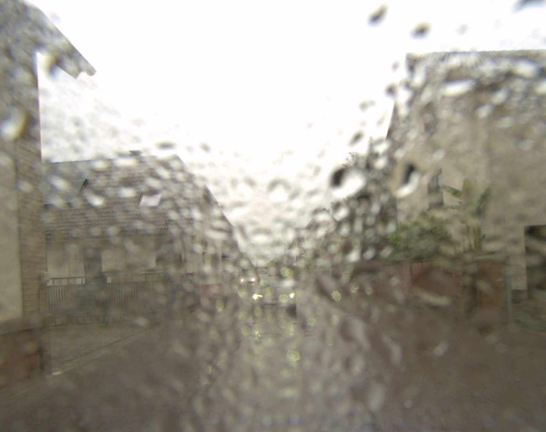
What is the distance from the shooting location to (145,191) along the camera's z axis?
1988cm

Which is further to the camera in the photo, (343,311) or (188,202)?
(188,202)

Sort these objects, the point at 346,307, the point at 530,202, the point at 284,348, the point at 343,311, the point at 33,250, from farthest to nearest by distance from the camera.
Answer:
1. the point at 346,307
2. the point at 343,311
3. the point at 530,202
4. the point at 284,348
5. the point at 33,250

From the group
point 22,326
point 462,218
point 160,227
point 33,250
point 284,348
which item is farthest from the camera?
point 160,227

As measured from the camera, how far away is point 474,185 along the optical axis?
11.2m

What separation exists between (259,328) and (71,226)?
12533 millimetres

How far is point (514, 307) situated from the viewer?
795 centimetres

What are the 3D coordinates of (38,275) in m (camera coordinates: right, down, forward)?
(-3.54, 0.93, 5.76)

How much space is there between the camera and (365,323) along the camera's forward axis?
34.6ft

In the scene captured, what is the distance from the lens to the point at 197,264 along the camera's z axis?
1742 cm

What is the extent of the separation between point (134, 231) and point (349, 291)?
13.4 meters

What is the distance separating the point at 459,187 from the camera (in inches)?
480

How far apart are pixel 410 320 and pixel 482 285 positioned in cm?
228

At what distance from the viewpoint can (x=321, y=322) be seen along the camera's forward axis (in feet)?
38.5

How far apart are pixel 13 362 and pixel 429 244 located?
1226cm

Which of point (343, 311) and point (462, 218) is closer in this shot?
point (462, 218)

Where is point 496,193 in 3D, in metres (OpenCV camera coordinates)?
(6.33, -0.61, 10.25)

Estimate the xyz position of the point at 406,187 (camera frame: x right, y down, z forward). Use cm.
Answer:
(626, -121, 1720)

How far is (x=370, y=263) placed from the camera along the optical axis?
1908 cm

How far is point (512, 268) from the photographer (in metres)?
9.91

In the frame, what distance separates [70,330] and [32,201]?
8310 millimetres

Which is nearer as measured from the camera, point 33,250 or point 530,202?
point 33,250

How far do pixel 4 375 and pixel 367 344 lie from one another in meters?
6.39
